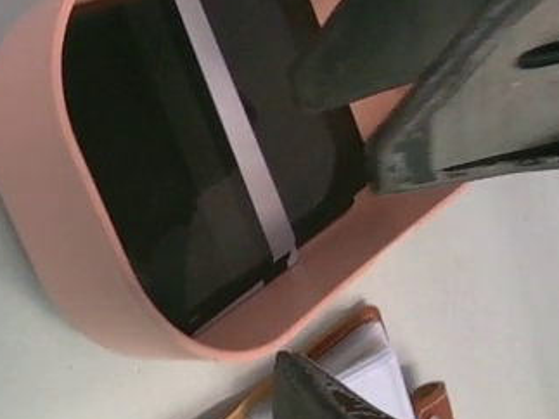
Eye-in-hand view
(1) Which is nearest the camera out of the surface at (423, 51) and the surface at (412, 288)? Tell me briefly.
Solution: The surface at (423, 51) is closer to the camera.
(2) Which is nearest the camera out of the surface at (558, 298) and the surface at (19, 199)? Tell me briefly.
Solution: The surface at (19, 199) is closer to the camera.
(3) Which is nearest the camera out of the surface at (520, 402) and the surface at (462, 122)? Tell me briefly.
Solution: The surface at (462, 122) is closer to the camera.
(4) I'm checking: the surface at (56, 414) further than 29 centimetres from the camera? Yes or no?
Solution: No
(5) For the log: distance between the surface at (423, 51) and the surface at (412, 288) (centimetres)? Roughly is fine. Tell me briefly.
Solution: Looks like 12 centimetres.
